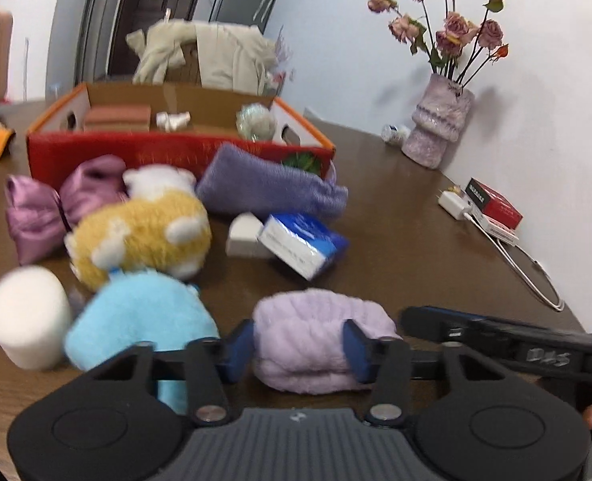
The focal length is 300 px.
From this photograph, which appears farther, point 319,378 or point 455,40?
point 455,40

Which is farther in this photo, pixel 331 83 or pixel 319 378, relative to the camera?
pixel 331 83

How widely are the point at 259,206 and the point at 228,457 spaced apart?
225 mm

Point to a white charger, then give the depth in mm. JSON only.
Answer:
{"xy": [457, 205], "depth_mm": 473}

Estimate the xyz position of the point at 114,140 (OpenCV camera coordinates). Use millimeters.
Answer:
(-160, -90, 218)

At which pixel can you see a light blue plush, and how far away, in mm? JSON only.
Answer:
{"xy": [137, 330], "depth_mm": 130}

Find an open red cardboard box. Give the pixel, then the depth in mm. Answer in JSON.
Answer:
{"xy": [173, 150], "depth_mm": 250}

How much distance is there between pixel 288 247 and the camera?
0.212 meters

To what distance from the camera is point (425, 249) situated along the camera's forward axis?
35.7 centimetres

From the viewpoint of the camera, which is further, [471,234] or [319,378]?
[471,234]

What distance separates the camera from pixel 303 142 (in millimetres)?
380

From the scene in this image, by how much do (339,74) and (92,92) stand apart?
1.163 m

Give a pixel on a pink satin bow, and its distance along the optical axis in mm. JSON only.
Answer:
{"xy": [57, 210], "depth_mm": 168}

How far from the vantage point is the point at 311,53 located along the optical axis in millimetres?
1489

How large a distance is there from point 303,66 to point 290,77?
0.192 meters

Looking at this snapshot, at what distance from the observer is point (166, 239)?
173mm

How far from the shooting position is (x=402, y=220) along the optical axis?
40.2 centimetres

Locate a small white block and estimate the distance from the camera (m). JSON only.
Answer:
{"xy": [243, 238], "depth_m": 0.235}

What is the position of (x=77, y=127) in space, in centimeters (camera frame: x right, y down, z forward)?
(-29.1, -15.4, 29.8)

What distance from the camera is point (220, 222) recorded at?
27.2 centimetres

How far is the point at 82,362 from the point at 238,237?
0.150m

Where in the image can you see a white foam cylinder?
(26,314)

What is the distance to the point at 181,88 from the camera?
0.400m
